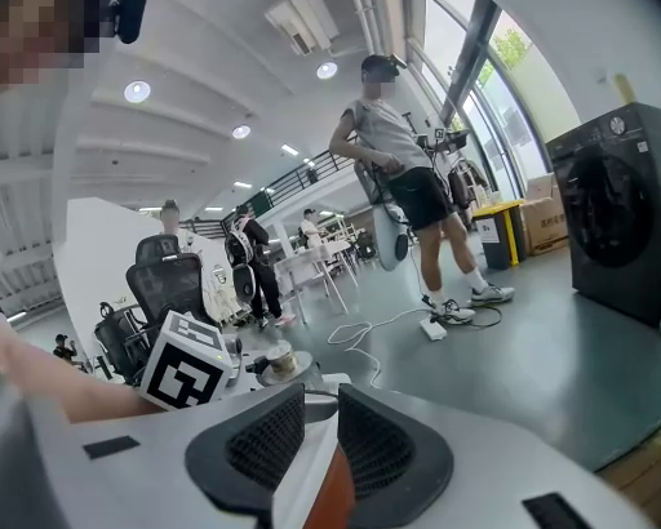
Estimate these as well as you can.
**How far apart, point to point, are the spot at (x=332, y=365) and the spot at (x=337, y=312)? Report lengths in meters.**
1.00

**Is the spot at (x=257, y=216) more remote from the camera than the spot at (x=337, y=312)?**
Yes

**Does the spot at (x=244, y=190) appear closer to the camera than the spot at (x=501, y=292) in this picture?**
No

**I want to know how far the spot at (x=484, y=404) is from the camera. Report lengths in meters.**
0.48

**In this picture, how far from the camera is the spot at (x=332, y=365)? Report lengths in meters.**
1.12

